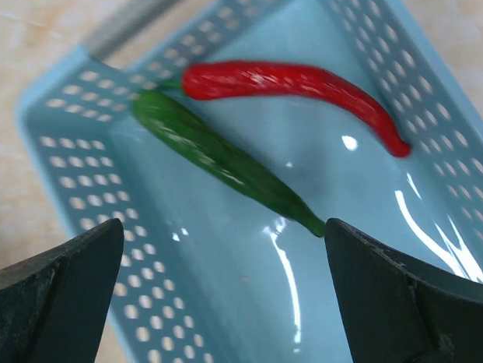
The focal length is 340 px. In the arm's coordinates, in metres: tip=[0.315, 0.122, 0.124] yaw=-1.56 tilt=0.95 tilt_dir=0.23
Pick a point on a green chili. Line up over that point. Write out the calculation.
Green chili: pixel (222, 156)
Spot straight below the gripper: (266, 213)
Gap right in the image ~ -0.027 m
Gap up in the image ~ 0.040 m
Image right, in the arm's axes = (cos(yaw), sin(yaw)) = (cos(-1.56), sin(-1.56)) = (0.011, -1.000)
Image up, in the arm's axes = (-sin(yaw), cos(yaw)) = (1.000, 0.011)
Move = gap right * image right + gap up * image up = -0.027 * (0.011, -1.000) + 0.040 * (1.000, 0.011) = (0.040, 0.027) m
New position = tip + move = (0.315, 0.122) + (0.040, 0.027) = (0.355, 0.149) m
Length of the move = sqrt(0.040**2 + 0.027**2) = 0.048 m
Lined up before the move (within 0.02 m)? 0.048 >= 0.02, so no
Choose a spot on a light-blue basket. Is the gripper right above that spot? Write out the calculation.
Light-blue basket: pixel (82, 145)
Spot straight below the gripper: (266, 213)
Gap right in the image ~ -0.122 m
Gap up in the image ~ 0.047 m
Image right, in the arm's axes = (cos(yaw), sin(yaw)) = (cos(-1.56), sin(-1.56)) = (0.011, -1.000)
Image up, in the arm's axes = (-sin(yaw), cos(yaw)) = (1.000, 0.011)
Move = gap right * image right + gap up * image up = -0.122 * (0.011, -1.000) + 0.047 * (1.000, 0.011) = (0.046, 0.123) m
New position = tip + move = (0.315, 0.122) + (0.046, 0.123) = (0.361, 0.245) m
Length of the move = sqrt(0.046**2 + 0.123**2) = 0.131 m
Lined up (within 0.02 m)? 0.131 >= 0.02, so no
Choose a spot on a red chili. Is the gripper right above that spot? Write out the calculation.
Red chili: pixel (292, 86)
Spot straight below the gripper: (266, 213)
Gap right in the image ~ 0.023 m
Gap up in the image ~ 0.082 m
Image right, in the arm's axes = (cos(yaw), sin(yaw)) = (cos(-1.56), sin(-1.56)) = (0.011, -1.000)
Image up, in the arm's axes = (-sin(yaw), cos(yaw)) = (1.000, 0.011)
Move = gap right * image right + gap up * image up = 0.023 * (0.011, -1.000) + 0.082 * (1.000, 0.011) = (0.082, -0.022) m
New position = tip + move = (0.315, 0.122) + (0.082, -0.022) = (0.397, 0.100) m
Length of the move = sqrt(0.082**2 + (-0.022)**2) = 0.085 m
Lined up (within 0.02 m)? 0.085 >= 0.02, so no
